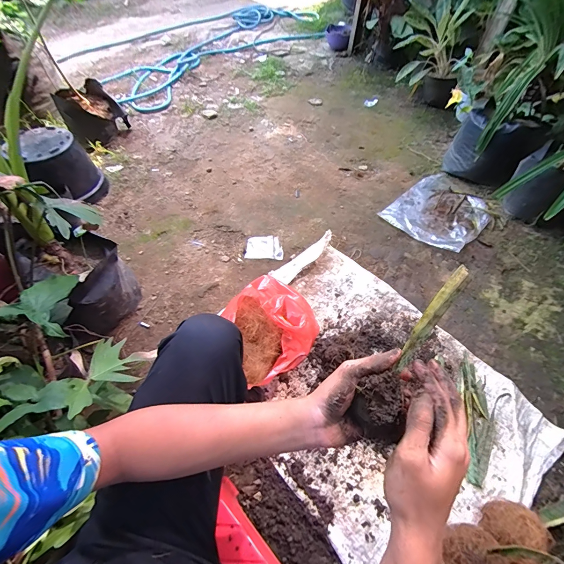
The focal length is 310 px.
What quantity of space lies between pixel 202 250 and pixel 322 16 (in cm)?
215.9

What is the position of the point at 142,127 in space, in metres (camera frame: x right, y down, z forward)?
(-0.723, -0.797, 1.620)

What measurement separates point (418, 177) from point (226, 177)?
2.818 ft

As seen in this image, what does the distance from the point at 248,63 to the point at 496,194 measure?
1.673m

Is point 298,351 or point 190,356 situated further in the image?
point 298,351

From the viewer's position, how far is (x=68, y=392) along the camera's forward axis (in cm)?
58.4

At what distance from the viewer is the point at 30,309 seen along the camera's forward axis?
2.027 ft

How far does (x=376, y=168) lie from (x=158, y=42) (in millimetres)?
1827

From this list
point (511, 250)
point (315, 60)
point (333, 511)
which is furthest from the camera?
point (315, 60)

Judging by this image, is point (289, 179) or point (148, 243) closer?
point (148, 243)

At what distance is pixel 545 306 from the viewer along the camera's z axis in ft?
3.342

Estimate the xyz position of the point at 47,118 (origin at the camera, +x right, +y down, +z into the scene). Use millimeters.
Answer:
(-1111, -775, 1489)

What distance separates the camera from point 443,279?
1.070 m

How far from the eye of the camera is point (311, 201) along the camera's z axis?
132.5 cm

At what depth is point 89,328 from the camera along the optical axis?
851mm

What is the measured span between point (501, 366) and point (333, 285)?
1.780ft

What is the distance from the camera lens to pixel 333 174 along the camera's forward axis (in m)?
1.450

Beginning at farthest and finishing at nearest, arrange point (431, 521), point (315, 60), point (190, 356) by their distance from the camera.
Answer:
point (315, 60)
point (190, 356)
point (431, 521)

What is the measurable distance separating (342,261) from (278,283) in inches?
12.96

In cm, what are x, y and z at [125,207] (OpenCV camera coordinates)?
(-64.2, -30.6, 128.0)

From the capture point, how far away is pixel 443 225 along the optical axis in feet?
4.033

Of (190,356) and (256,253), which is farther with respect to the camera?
(256,253)

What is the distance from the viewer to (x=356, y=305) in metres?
1.035
